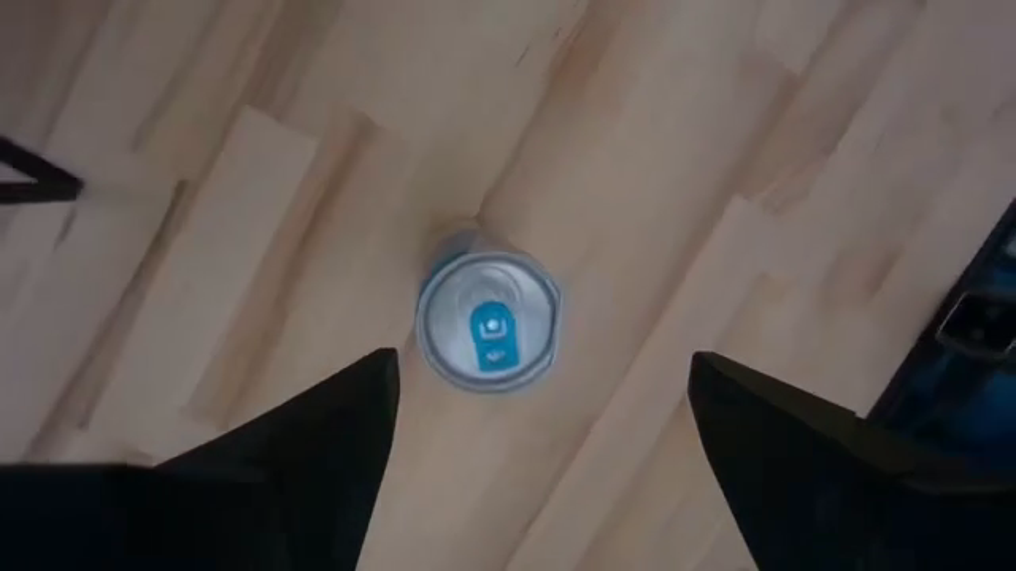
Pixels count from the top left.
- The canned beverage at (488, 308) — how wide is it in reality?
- Approx. 5.1 cm
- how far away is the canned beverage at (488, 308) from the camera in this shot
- Approx. 17.3 cm
